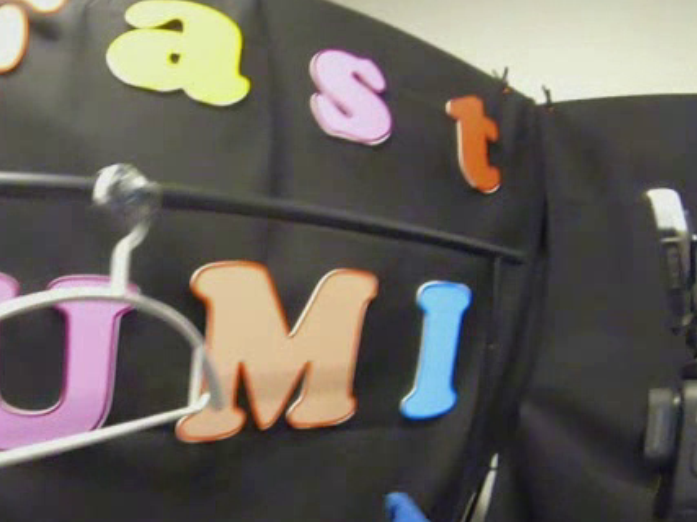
<question>When you look at this photo, can you tell me which of the two, pixel x=193, y=113 or pixel x=392, y=369, is positioned farther away from the camera that took it?</question>
<answer>Pixel x=392, y=369.</answer>
<question>Camera-to-pixel x=415, y=493 range? I need it in millimetres. Roughly is fine.</question>
<answer>Approximately 938 mm.</answer>
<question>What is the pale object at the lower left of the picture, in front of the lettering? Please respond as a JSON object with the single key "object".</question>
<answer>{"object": "clothes hanger"}</answer>
<question>Which of these two is further from the camera: the black rail at pixel x=46, y=185, pixel x=85, y=250?</question>
<answer>Pixel x=85, y=250.</answer>
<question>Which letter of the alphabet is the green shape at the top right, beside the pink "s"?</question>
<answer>A "t", but it is orange-red, not green.</answer>
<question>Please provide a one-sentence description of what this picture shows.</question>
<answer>The picture shows colourful letters on a black fabric backdrop, with a dark rail and a pale clothes hanger in front of it.</answer>
